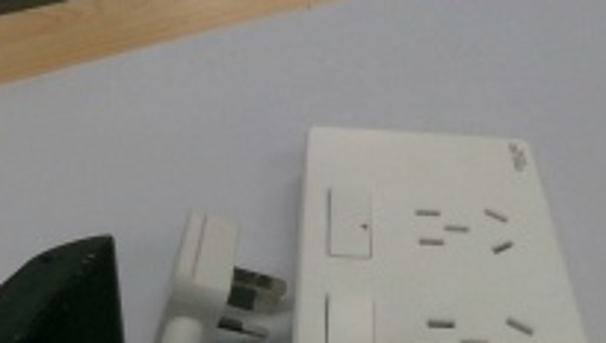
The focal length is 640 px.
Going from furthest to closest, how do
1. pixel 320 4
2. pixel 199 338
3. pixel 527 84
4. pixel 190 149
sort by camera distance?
pixel 320 4 > pixel 527 84 > pixel 190 149 > pixel 199 338

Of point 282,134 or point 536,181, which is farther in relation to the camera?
point 282,134

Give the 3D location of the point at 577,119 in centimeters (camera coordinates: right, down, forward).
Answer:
(12.6, -2.3, 29.6)

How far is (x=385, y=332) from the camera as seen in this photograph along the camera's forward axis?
179mm

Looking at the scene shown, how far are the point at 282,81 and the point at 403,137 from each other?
8.4 centimetres

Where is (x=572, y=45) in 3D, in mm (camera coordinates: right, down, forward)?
(140, -65, 340)

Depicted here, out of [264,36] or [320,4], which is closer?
[264,36]

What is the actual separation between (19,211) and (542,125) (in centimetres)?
22.2

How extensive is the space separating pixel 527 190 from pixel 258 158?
10.6 cm

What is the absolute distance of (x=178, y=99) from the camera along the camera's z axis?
29.1 cm

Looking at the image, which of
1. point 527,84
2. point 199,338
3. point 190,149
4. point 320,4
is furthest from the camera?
point 320,4

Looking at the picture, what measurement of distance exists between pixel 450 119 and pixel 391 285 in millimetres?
122

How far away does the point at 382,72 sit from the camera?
314 millimetres

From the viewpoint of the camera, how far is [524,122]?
11.51 inches

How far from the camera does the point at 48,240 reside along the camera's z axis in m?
0.229

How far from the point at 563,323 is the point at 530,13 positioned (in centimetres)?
22.6

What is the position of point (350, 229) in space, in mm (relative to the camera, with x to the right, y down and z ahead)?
(15, 19, 206)

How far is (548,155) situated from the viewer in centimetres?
27.7

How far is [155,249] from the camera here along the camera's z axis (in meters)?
0.228

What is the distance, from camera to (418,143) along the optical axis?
23.9cm

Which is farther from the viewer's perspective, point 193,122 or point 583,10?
point 583,10

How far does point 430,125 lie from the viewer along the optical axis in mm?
287

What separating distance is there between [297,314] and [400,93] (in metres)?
0.150
